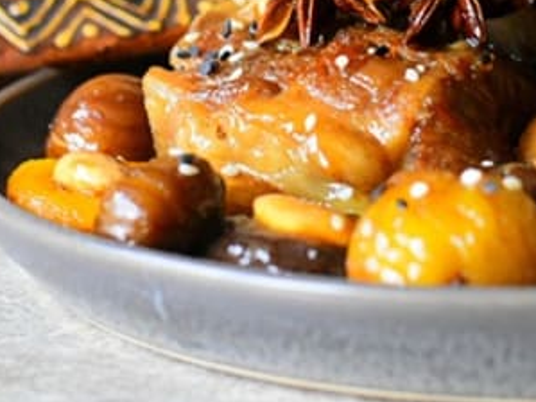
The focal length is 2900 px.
- Estimate how far from the lens the glazed meat piece @ [334, 106] is. [inches] No need to be exact.
- Relative to the camera, the glazed meat piece @ [334, 106] sits at a depth of 20 in.
- Give the true size of the glazed meat piece @ [334, 106] along its longest axis. [inches] No need to be exact.
- In real life, the glazed meat piece @ [334, 106] is about 3 in long.
